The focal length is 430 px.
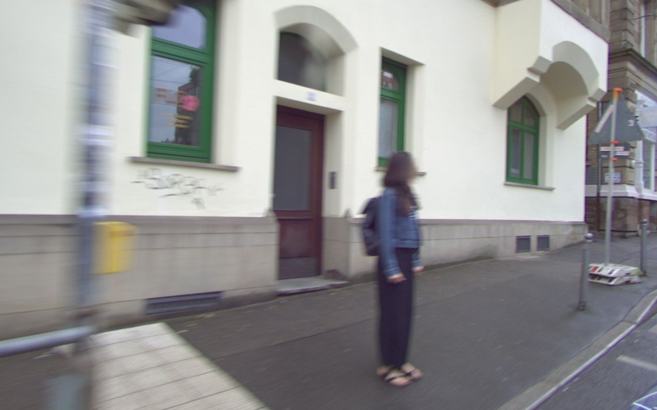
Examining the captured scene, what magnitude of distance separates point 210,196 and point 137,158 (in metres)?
0.87

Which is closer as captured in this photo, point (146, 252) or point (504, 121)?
point (146, 252)

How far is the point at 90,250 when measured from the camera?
3.69 meters

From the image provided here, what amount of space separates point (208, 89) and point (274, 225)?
169cm

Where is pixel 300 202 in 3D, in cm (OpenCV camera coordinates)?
(-47, -5, 708)

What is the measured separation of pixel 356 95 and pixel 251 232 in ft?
8.23

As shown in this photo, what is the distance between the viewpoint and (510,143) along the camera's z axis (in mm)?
9581

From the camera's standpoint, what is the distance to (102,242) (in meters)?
3.77

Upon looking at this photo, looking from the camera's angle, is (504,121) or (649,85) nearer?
(504,121)

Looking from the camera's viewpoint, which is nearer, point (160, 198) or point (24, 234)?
point (24, 234)

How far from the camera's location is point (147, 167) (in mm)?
4084

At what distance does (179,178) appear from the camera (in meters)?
4.30

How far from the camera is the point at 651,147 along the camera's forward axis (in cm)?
1680

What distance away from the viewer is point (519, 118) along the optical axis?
1085 centimetres

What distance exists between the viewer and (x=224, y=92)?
15.6 feet

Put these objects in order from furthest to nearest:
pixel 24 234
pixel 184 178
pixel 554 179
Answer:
1. pixel 554 179
2. pixel 184 178
3. pixel 24 234

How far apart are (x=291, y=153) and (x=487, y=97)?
12.9 ft

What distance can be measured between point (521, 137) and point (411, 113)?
4.24 m

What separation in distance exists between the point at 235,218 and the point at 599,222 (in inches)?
531

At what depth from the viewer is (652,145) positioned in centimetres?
1674

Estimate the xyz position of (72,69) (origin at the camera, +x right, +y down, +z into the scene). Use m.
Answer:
(-2.28, -1.16, 3.65)

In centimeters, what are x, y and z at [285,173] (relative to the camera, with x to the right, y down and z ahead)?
(-75, -53, 739)

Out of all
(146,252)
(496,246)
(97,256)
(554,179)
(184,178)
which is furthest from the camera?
(554,179)
